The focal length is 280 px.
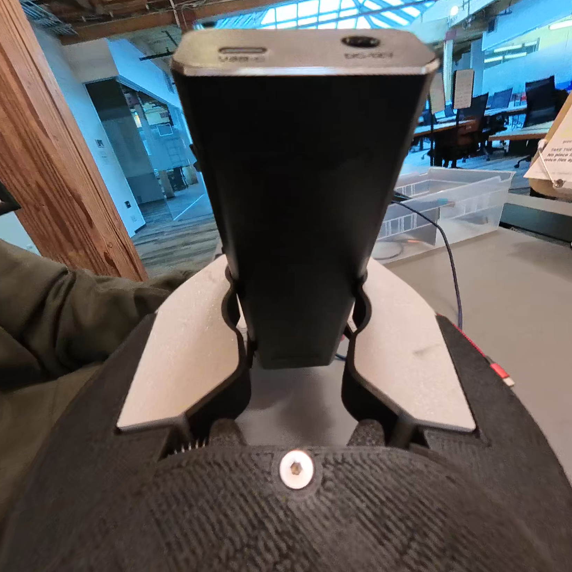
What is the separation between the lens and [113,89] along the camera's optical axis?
185.21 inches

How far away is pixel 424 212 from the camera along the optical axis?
43.8 cm

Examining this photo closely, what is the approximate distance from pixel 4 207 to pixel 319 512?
0.897 m

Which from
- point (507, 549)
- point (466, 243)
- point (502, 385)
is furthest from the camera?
point (466, 243)

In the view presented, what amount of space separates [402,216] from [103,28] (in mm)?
6076

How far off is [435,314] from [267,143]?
74 millimetres

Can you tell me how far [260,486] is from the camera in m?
0.049

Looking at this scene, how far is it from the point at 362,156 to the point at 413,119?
0.013 metres

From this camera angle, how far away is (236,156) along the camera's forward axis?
0.066m

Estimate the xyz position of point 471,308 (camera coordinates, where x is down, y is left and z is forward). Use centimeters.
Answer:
(2.6, -22.1, 32.6)

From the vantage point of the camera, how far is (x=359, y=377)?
7.2cm

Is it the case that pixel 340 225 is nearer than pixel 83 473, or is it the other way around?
pixel 83 473

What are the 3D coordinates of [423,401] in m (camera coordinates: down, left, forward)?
(0.027, -0.032, 0.066)

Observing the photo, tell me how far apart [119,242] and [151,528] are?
1.021 meters

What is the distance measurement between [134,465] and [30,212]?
0.990 meters

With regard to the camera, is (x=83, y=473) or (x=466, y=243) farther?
(x=466, y=243)

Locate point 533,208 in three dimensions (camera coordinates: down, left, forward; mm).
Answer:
(-159, -507, 547)

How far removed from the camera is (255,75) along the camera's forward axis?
52 mm

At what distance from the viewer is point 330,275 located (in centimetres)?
10.4

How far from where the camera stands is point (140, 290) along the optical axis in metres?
0.392

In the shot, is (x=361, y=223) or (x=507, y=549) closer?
(x=507, y=549)

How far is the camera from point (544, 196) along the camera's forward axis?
202.9 centimetres

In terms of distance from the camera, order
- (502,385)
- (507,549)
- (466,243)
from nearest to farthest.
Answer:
(507,549)
(502,385)
(466,243)
